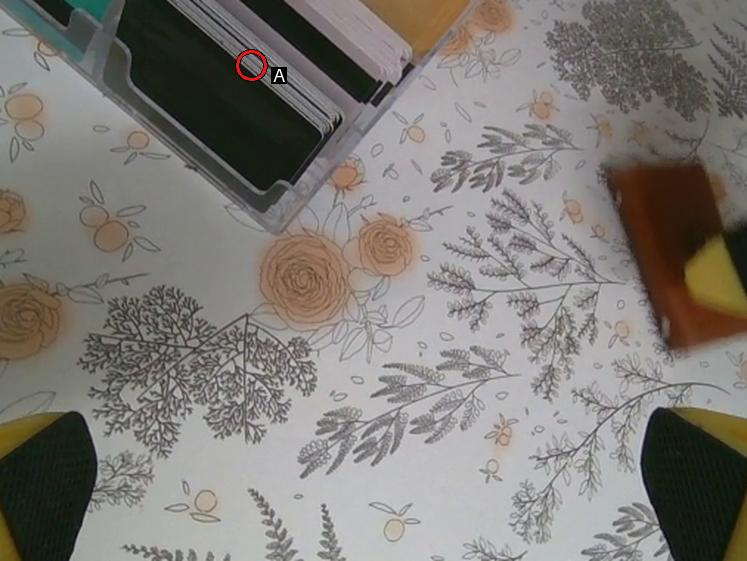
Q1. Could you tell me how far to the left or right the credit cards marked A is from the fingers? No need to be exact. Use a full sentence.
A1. The lateral shift required before the jaws line up with the credit cards marked A is 40 mm to the left.

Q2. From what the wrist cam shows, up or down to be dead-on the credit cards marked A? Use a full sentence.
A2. In my own camera frame, to point at the credit cards marked A I have to go up.

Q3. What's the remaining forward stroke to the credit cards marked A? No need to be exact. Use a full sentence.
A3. Only counting the approach direction, the credit cards marked A is forward of the fingertip plane by 137 mm.

